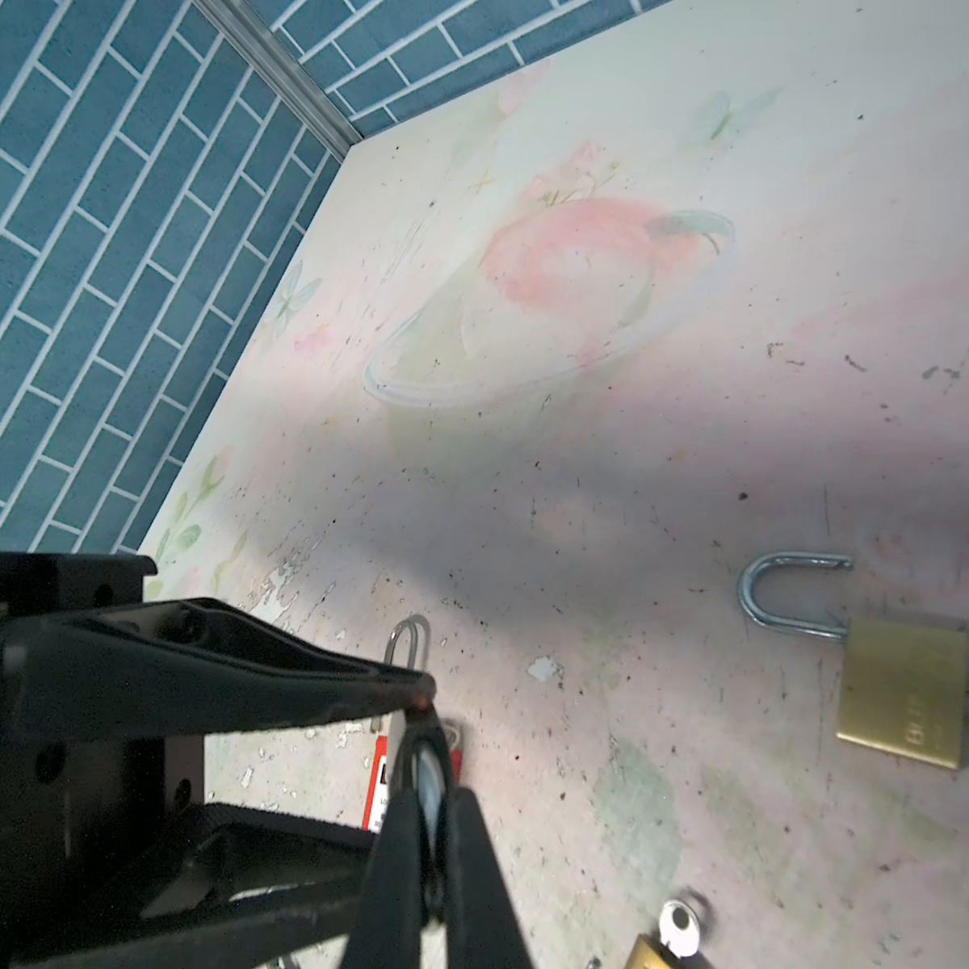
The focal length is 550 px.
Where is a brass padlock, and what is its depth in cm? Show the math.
Pixel: (906, 701)
Opposite edges: (856, 743), (924, 627)
Apparent size = sqrt((924 - 856)**2 + (743 - 627)**2) = 134 px
Real size ~ 3.7 cm
Depth = focal length * real size / apparent size = 550 * 3.7 / 134 = 15.2 cm
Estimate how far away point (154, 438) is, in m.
0.708
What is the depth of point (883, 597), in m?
0.174
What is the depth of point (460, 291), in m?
0.406
